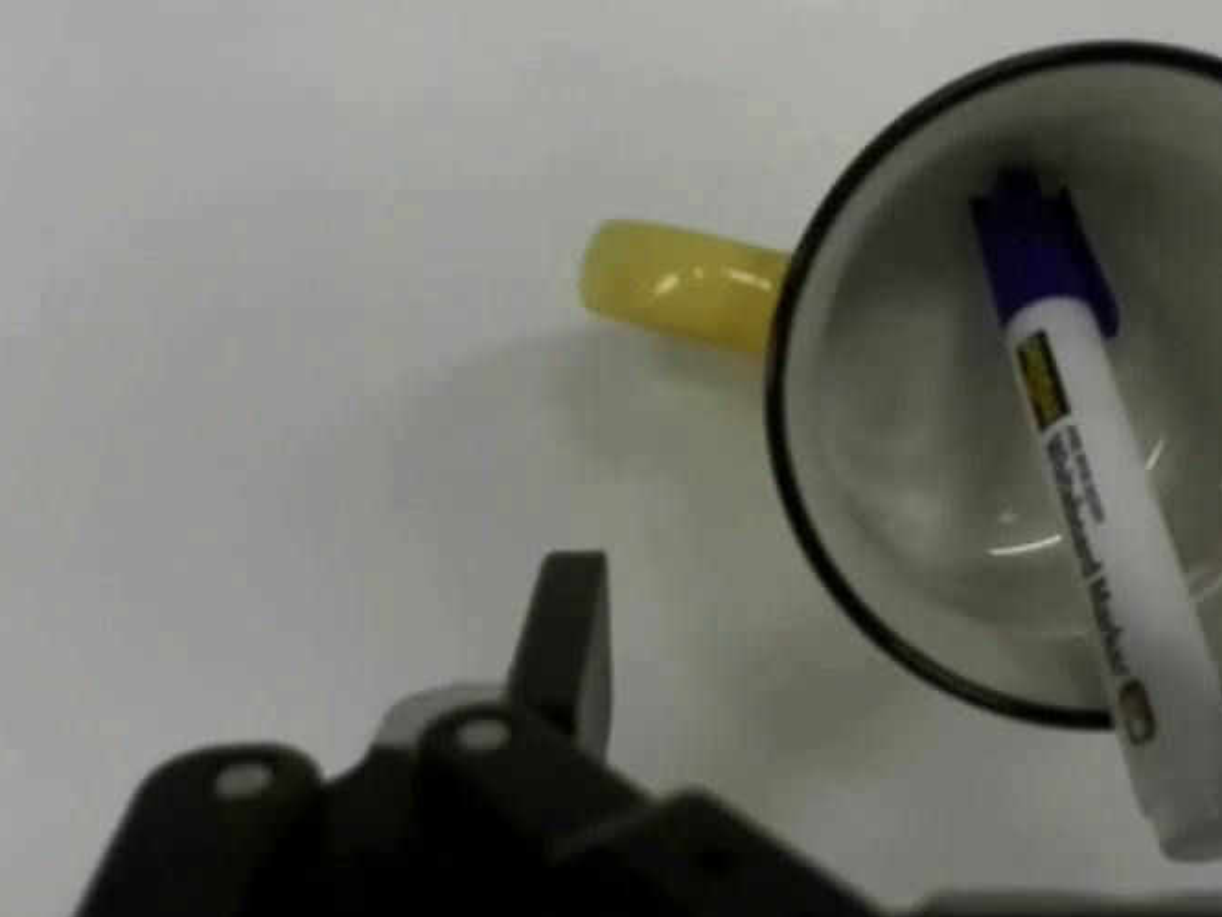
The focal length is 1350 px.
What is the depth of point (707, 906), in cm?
8.8
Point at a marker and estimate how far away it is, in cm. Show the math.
Position in the image: (1103, 494)
Edge pixels: (1066, 528), (1158, 501)
Size in pixels = √((1158 - 1066)² + (528 - 501)²) = 96 px
Actual size ≈ 1.4 cm
Distance from the camera = focal length × actual size / size in pixels = 1350 × 1.4 / 96 = 19.7 cm
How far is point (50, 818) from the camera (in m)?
0.277
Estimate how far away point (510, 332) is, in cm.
27.0
